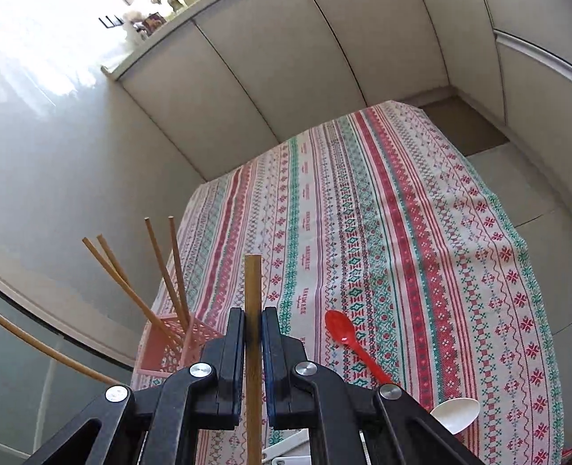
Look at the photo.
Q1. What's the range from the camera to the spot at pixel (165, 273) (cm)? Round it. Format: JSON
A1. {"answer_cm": 23}

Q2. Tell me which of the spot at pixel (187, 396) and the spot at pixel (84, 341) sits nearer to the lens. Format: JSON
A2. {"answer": "spot at pixel (187, 396)"}

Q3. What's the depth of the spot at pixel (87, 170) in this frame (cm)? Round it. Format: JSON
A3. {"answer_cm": 64}

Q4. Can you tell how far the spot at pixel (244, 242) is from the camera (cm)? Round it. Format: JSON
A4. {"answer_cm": 47}

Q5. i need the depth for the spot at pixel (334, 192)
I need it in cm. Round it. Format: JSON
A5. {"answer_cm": 44}

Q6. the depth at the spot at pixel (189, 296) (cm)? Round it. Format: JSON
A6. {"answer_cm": 45}

